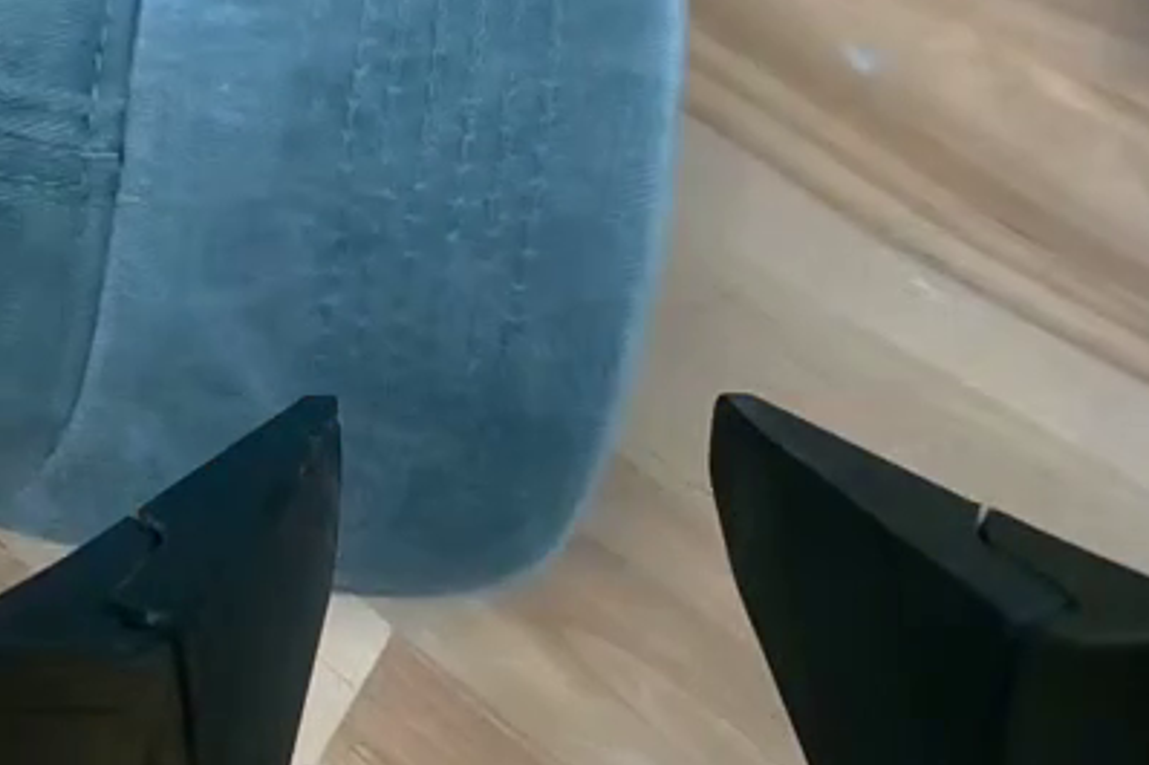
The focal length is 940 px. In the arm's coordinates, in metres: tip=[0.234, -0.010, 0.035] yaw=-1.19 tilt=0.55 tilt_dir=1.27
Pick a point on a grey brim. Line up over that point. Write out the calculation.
Grey brim: pixel (209, 24)
Where the gripper would land: (594, 408)
Offset right in the image ≈ -0.045 m
Offset up in the image ≈ 0.050 m
Image right, in the arm's axes = (cos(yaw), sin(yaw)) = (cos(-1.19), sin(-1.19)) = (0.372, -0.928)
Image up, in the arm's axes = (-sin(yaw), cos(yaw)) = (0.928, 0.372)
Move = offset right × image right + offset up × image up = -0.045 × (0.372, -0.928) + 0.050 × (0.928, 0.372) = (0.030, 0.060) m
Target = tip + move = (0.234, -0.010) + (0.030, 0.060) = (0.264, 0.050) m
Length of the move = √(0.030² + 0.060²) = 0.067 m
Lined up already (within 0.02 m)? 0.067 ≥ 0.02, so no
